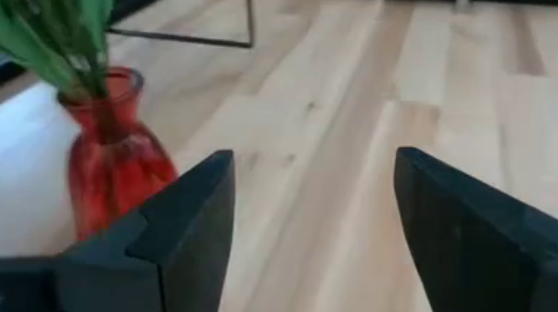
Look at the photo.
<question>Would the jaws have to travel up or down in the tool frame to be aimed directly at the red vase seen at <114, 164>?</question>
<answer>Go down.</answer>
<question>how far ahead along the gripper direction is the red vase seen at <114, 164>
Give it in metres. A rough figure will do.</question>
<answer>About 0.09m along the axis.</answer>
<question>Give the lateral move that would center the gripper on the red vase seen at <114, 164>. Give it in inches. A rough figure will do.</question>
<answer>Roughly 3in to the left.</answer>
